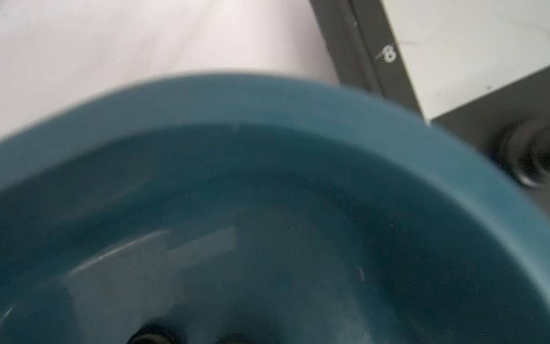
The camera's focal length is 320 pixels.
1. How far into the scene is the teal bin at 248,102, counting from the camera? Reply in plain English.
Around 3.8cm.
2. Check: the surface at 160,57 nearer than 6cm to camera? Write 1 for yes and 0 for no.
0
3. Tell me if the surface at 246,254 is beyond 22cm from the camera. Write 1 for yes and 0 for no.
0
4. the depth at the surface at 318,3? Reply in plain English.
About 8.3cm from the camera.
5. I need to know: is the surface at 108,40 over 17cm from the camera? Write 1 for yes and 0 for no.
0
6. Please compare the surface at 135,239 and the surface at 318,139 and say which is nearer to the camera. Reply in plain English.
The surface at 318,139.
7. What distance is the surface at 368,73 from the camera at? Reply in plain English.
Somewhere near 8.3cm.
